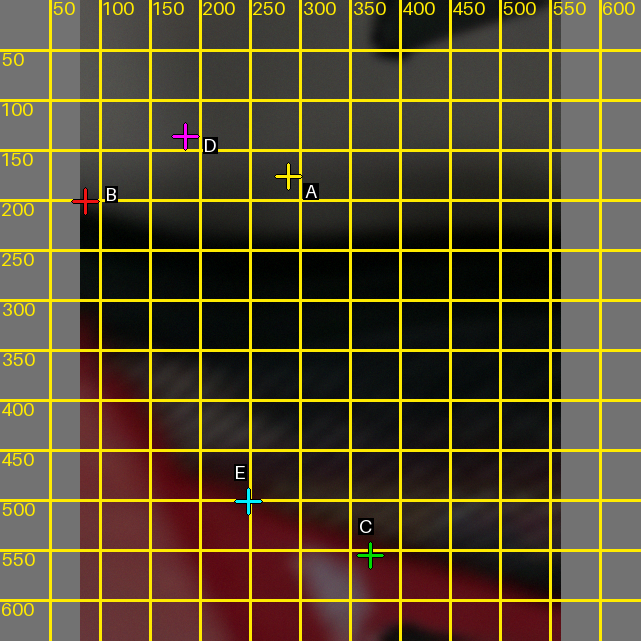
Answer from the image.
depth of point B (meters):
0.175
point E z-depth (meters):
0.175
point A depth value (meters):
0.154
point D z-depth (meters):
0.158
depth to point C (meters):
0.172
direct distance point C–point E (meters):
0.027
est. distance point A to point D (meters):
0.020
